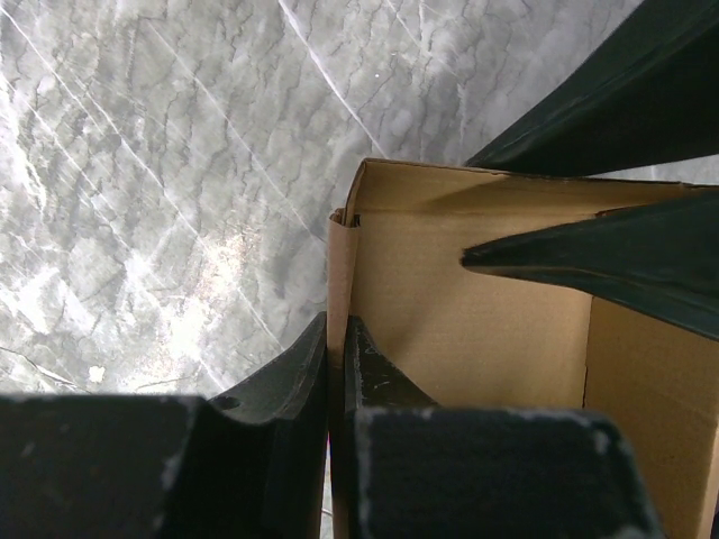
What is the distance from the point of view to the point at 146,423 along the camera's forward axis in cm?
3.3

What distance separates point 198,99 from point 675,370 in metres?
0.189

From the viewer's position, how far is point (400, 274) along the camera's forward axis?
0.165 m

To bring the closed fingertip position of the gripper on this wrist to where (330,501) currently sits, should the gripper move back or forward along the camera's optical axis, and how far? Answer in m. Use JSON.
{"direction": "back", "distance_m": 0.086}

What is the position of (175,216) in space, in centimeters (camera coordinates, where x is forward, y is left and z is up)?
(16.3, 6.8, 2.1)

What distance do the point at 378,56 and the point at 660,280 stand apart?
0.419 feet

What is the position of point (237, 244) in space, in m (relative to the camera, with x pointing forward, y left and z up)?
(0.167, 0.046, 0.011)

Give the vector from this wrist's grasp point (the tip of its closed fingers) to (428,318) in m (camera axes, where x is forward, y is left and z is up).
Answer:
(0.021, -0.033, 0.000)

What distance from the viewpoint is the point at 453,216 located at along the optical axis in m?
0.159

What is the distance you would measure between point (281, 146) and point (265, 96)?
19 millimetres

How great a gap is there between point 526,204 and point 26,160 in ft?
0.582

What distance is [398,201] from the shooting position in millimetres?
144

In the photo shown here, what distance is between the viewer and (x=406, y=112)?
0.543 ft

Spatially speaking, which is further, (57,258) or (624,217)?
(57,258)

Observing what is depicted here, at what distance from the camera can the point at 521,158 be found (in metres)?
0.114

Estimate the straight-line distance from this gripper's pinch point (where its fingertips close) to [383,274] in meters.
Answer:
0.027

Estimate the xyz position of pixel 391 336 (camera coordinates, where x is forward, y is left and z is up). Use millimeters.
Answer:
(171, -13, -25)

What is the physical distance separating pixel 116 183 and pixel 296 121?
0.228 feet

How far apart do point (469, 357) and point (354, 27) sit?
13.3 cm

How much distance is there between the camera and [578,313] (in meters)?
0.178

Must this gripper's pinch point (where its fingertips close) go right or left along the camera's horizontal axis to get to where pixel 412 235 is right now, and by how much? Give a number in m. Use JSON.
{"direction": "right", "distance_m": 0.026}

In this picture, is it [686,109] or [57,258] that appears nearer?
[686,109]

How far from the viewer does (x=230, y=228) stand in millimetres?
166

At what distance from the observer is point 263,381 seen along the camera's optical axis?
0.290ft
